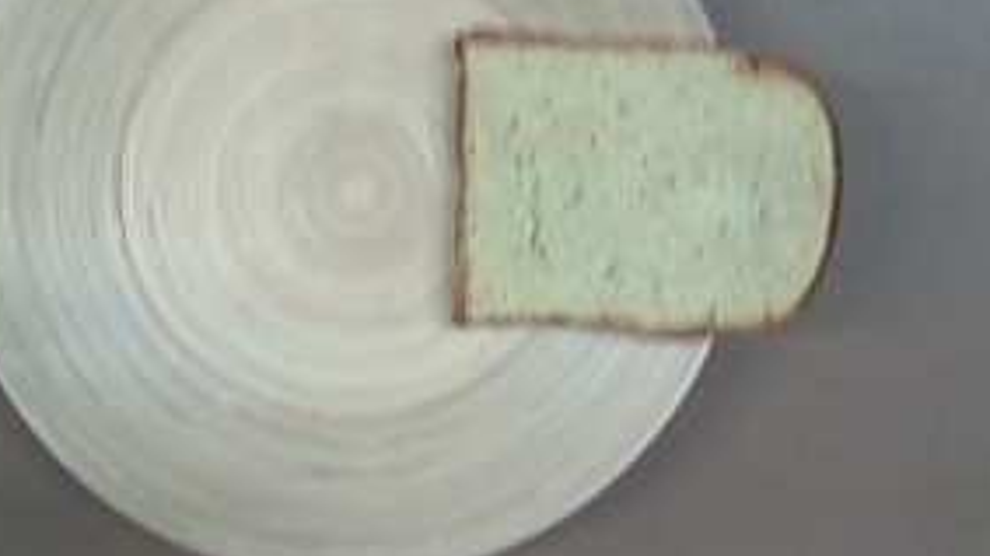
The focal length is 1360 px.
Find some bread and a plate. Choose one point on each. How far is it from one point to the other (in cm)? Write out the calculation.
Bread: pixel (648, 187), depth ≈ 50.0 cm
Plate: pixel (208, 99), depth ≈ 53.4 cm
Offset across the image ≈ 17.2 cm
Depth offset = 53.4 - 50.0 = 3.4 cm
Total distance = √(offset across the image² + depth offset²) = √(17.2² + 3.4²) = 17.5 cm
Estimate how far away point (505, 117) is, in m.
0.513
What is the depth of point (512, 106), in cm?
51.2
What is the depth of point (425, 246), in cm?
54.7
